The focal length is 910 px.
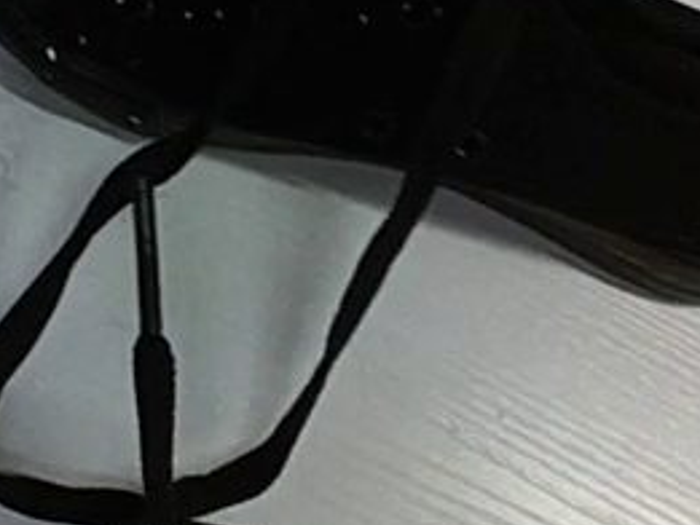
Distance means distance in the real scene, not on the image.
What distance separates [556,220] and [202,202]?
90 mm

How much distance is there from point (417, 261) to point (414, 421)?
0.041 m

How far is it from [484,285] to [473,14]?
73 mm

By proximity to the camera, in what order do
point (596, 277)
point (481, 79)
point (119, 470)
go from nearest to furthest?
point (481, 79)
point (119, 470)
point (596, 277)

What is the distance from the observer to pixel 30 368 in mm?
219

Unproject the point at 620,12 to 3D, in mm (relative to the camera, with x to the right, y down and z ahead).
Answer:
(62, -54, 194)

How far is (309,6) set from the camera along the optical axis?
0.646 feet

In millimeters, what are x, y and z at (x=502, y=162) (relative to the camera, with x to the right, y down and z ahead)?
(34, -21, 200)

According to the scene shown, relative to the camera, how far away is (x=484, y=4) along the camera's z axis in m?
0.189

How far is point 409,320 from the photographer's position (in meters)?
0.230

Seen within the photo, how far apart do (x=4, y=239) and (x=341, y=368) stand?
9.3 centimetres

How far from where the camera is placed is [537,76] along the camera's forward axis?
19.0 cm

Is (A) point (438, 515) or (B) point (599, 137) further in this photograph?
(A) point (438, 515)

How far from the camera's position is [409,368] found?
227 millimetres

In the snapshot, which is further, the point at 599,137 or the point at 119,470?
the point at 119,470

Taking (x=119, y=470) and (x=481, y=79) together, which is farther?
(x=119, y=470)

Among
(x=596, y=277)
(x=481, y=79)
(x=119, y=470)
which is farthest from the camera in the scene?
(x=596, y=277)

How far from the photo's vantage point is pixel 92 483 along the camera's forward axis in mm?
213

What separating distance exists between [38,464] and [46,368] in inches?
0.97

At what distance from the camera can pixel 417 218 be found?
9.30 inches

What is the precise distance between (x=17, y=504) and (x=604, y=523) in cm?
14.5

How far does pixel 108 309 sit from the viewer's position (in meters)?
0.225

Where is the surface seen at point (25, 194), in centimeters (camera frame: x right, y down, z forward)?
(-8.5, -1.7, 23.0)
